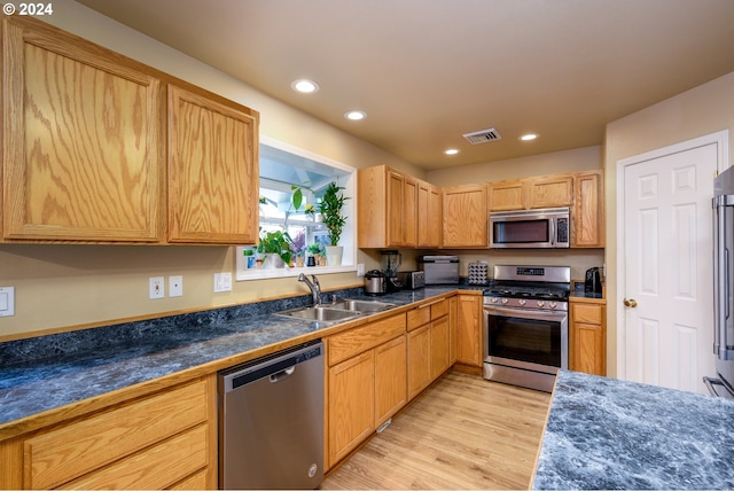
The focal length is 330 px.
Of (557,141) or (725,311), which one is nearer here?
(725,311)

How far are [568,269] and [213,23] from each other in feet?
12.7

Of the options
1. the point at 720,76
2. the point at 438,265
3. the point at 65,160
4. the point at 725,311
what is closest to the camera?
the point at 65,160

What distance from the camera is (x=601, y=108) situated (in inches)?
104

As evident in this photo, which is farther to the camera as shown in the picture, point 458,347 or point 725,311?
point 458,347

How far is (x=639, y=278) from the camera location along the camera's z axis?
2699 mm

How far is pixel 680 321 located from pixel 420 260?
257 centimetres

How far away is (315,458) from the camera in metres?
1.79

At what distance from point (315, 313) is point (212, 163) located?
4.31 ft

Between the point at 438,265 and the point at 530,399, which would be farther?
the point at 438,265

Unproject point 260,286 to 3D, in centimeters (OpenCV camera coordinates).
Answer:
(-74, 29, 233)

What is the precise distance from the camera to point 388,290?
11.2ft

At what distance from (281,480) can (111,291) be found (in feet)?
4.03

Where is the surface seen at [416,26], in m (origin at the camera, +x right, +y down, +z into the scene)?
(0.25, -1.11, 1.69)

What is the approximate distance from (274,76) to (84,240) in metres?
1.46

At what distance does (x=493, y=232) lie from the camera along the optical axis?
3883 mm

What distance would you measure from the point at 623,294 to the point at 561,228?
0.90 m

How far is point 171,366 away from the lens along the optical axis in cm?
126

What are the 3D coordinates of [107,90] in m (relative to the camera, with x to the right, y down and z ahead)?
(-1.05, -0.63, 1.34)

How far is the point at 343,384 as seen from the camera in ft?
6.60

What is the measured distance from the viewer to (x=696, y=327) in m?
2.30

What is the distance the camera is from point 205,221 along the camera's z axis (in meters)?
1.67

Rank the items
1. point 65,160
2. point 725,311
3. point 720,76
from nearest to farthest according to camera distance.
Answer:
point 65,160 < point 725,311 < point 720,76
